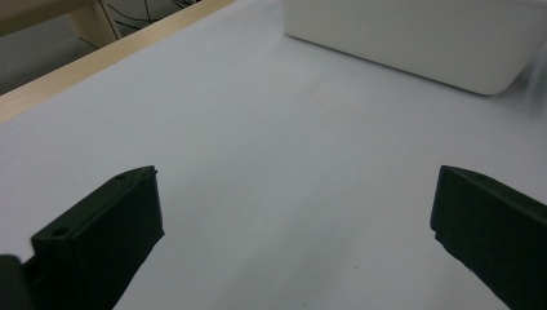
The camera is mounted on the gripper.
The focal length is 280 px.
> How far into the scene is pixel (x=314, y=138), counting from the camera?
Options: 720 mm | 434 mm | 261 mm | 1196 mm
261 mm
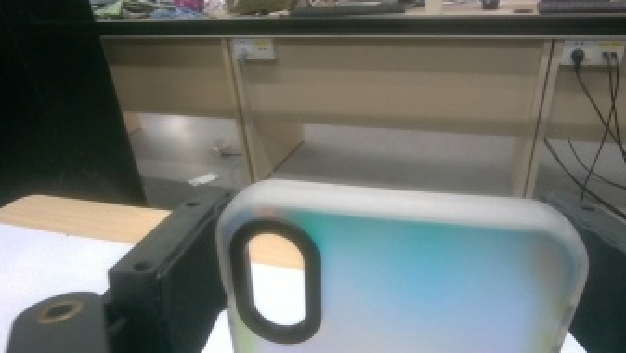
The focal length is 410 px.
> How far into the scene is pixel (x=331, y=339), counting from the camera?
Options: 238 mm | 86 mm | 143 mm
86 mm
